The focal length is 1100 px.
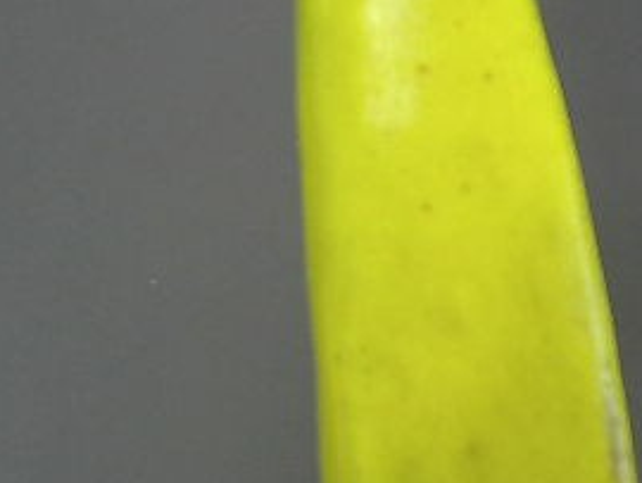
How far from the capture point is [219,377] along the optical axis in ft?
1.56

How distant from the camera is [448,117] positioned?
0.12 m

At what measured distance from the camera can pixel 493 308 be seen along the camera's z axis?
121 millimetres

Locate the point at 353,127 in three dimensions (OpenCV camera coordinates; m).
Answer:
(0.004, -0.013, 0.129)

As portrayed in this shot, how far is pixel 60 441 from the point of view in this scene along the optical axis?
514 mm

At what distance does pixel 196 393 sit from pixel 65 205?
11.0 centimetres

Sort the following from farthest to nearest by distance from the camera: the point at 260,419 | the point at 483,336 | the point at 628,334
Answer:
the point at 260,419 > the point at 628,334 > the point at 483,336

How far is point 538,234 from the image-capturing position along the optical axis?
0.12 metres

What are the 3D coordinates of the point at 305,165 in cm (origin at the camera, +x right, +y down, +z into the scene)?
(-0.2, -0.9, 13.6)

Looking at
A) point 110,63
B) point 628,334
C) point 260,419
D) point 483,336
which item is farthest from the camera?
point 110,63

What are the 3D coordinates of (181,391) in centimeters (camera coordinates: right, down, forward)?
(-5.9, 6.4, 48.3)

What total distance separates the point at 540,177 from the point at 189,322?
14.51 inches

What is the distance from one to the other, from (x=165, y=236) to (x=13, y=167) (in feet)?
0.31

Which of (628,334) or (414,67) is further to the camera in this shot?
(628,334)

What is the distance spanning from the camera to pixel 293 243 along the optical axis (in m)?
0.46

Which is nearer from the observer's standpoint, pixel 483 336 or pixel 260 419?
pixel 483 336

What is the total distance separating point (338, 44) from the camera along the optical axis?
13.1 cm

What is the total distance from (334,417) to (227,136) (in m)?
0.36

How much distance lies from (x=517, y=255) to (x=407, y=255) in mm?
12

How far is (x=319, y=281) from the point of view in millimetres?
130

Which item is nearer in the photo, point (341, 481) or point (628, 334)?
point (341, 481)

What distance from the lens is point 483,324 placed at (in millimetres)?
121

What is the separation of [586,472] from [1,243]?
0.45m
